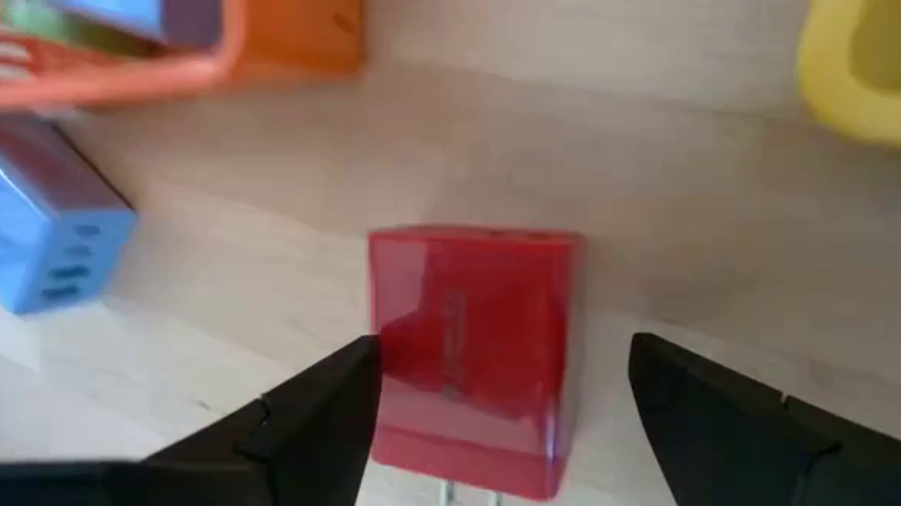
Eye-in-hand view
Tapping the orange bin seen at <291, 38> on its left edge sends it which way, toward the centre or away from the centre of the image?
toward the centre
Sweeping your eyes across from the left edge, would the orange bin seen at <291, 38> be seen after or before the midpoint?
before
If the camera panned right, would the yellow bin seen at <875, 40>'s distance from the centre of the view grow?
no
